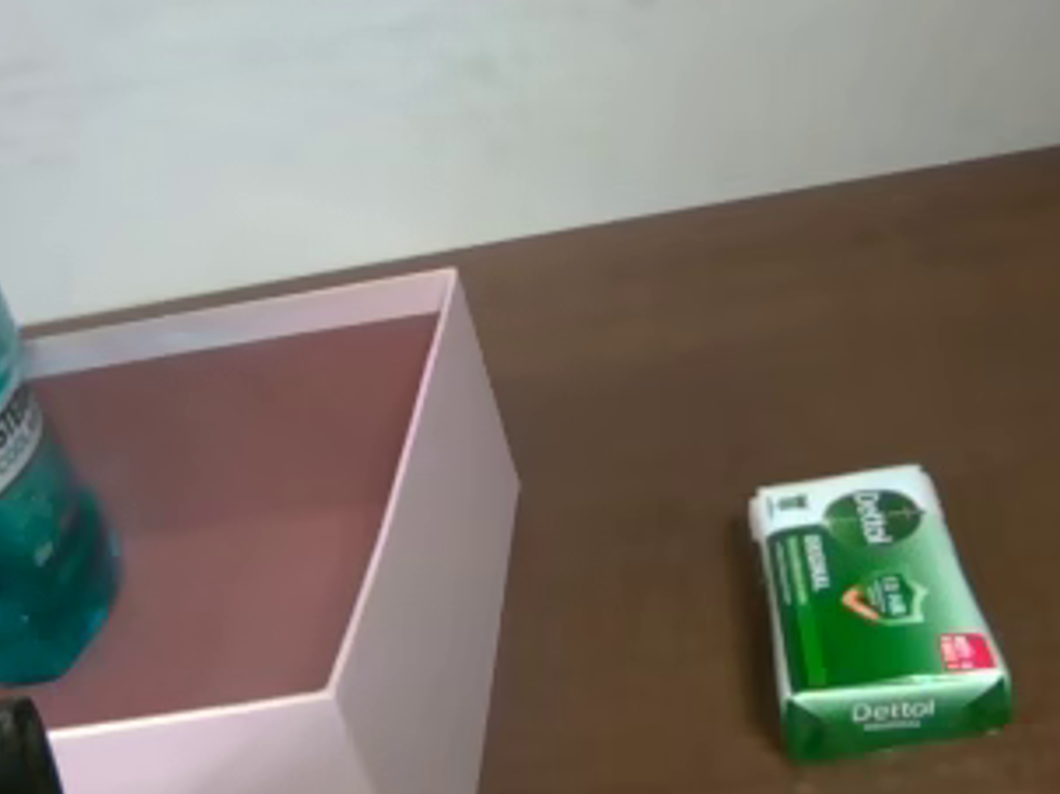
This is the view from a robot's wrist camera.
**Starting at the middle of the photo, does the path to the green Dettol soap bar head away from or towards the right border?
[a] away from [b] towards**
b

**Suppose the green Dettol soap bar and a cup placed at the exact middle of the image trade positions. Which way does the green Dettol soap bar travel, right or left?
[a] left [b] right**
a

